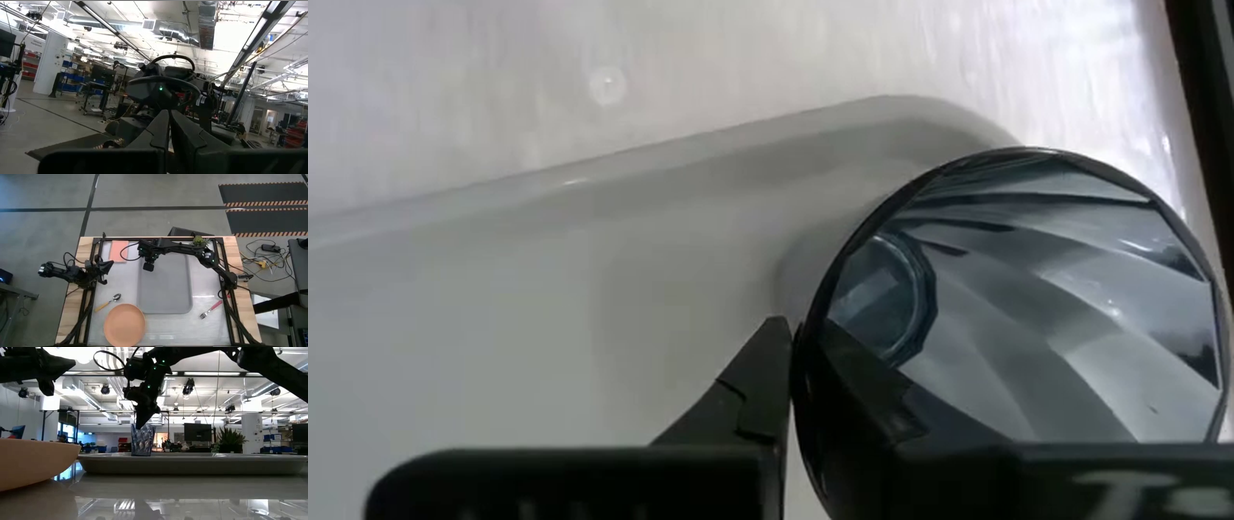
Between the tray at column 499, row 340 and pixel column 1178, row 183, the one closer to the camera is the tray at column 499, row 340.
The camera's distance to pixel column 1196, row 276 comes out to 13.9 centimeters.
Of pixel column 1196, row 343 and pixel column 393, row 186, the camera is farther from pixel column 393, row 186.
